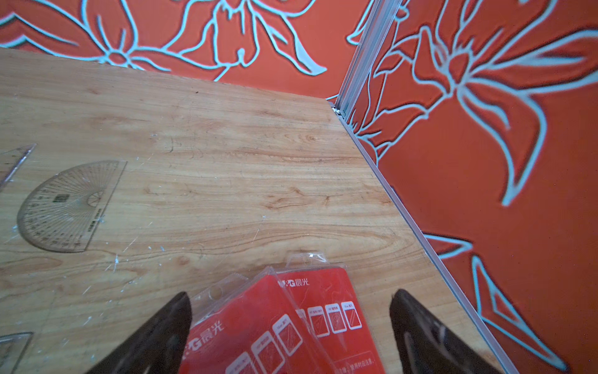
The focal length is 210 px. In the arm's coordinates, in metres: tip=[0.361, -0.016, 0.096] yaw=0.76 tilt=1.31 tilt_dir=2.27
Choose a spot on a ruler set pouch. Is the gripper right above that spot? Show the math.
Ruler set pouch: pixel (316, 281)
Going straight down, the gripper lands at: (269, 340)
Gap right in the picture ≈ 0.038 m
Gap up in the picture ≈ 0.045 m
Picture right, in the arm's axes = (cos(yaw), sin(yaw)) = (cos(0.76), sin(0.76)) = (0.725, 0.689)
Picture up, in the arm's axes = (-sin(yaw), cos(yaw)) = (-0.689, 0.725)
Move = gap right * picture right + gap up * picture up = 0.038 * (0.725, 0.689) + 0.045 * (-0.689, 0.725) = (-0.003, 0.059) m
Goal = tip + move = (0.361, -0.016) + (-0.003, 0.059) = (0.358, 0.043) m
Distance to move = sqrt((-0.003)^2 + 0.059^2) = 0.059 m
Lined up (within 0.02 m)? 0.059 >= 0.02, so no
